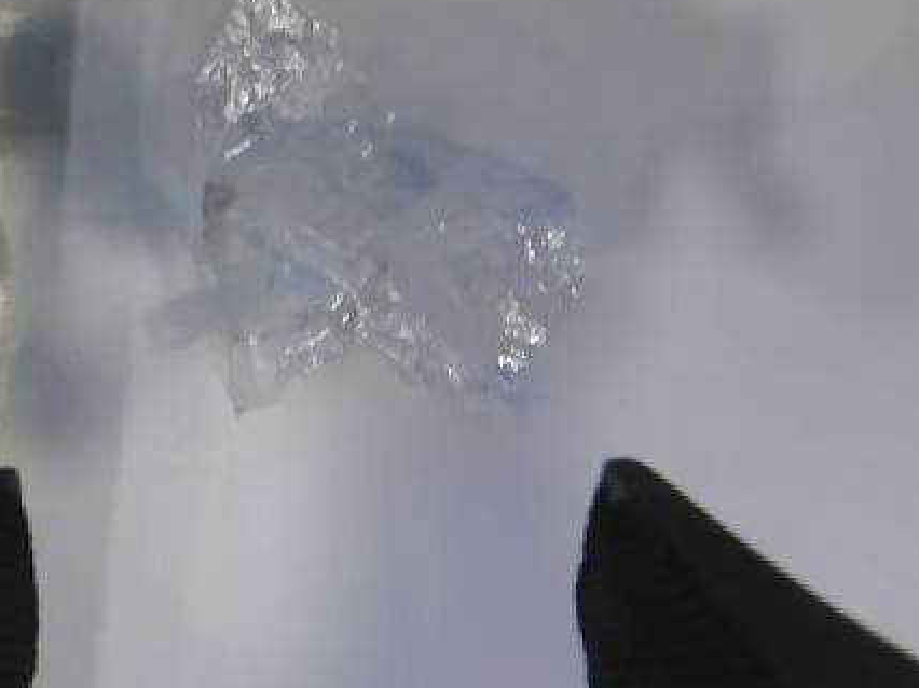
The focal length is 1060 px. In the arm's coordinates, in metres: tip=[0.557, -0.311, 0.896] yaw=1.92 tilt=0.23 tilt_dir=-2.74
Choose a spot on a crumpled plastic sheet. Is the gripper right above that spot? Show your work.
Crumpled plastic sheet: pixel (374, 249)
Where the gripper would land: (299, 318)
Error right in the image ≈ 0.015 m
Error up in the image ≈ 0.012 m
Image right, in the arm's axes = (cos(yaw), sin(yaw)) = (cos(1.92), sin(1.92)) = (-0.342, 0.940)
Image up, in the arm's axes = (-sin(yaw), cos(yaw)) = (-0.940, -0.342)
Move = error right · image right + error up · image up = 0.015 · (-0.342, 0.940) + 0.012 · (-0.940, -0.342) = (-0.016, 0.010) m
Target = tip + move = (0.557, -0.311) + (-0.016, 0.010) = (0.541, -0.301) m
Distance to move = √((-0.016)² + 0.010²) = 0.019 m
Lined up (within 0.02 m)? 0.019 < 0.02, so yes
